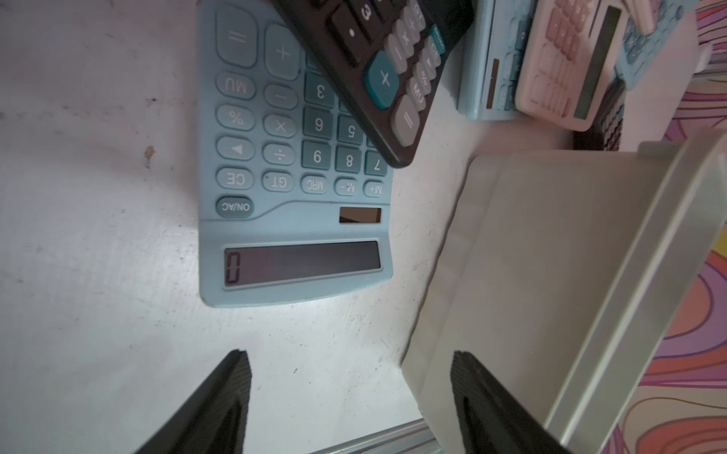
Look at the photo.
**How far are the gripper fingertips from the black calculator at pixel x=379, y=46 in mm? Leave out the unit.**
127

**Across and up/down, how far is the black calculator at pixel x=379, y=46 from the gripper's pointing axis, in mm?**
right: 7 / up: 103

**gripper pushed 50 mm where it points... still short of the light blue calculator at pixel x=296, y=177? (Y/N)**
Y

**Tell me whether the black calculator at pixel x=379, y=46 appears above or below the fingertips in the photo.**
above

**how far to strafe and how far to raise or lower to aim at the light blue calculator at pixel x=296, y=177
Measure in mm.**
left: 40 / up: 44

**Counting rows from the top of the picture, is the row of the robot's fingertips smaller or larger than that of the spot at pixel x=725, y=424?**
smaller

